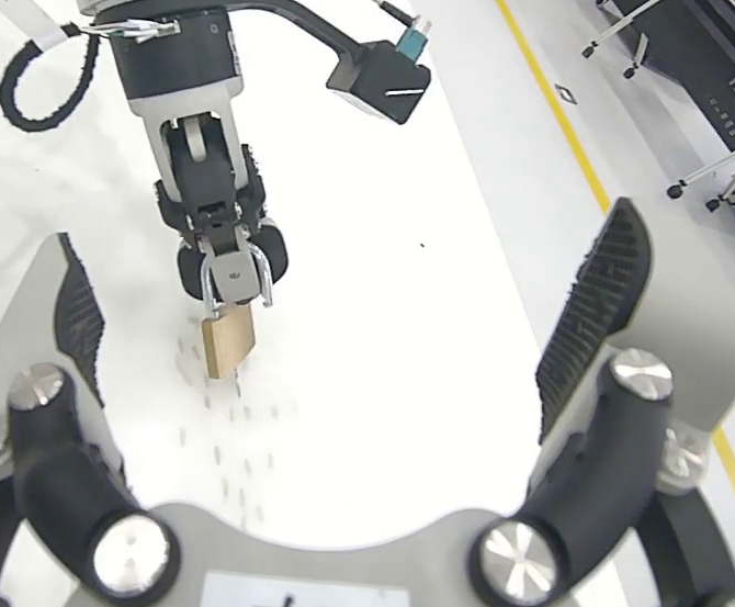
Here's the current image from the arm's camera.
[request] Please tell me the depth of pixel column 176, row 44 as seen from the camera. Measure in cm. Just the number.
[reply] 19.7
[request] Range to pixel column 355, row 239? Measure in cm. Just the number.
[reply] 41.7
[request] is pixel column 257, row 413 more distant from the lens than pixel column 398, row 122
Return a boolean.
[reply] true
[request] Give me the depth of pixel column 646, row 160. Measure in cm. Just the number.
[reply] 265.4
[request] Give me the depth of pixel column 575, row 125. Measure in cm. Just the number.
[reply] 245.0
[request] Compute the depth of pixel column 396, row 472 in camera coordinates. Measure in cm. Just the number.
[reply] 34.8
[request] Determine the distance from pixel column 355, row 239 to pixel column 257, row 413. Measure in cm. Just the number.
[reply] 16.2
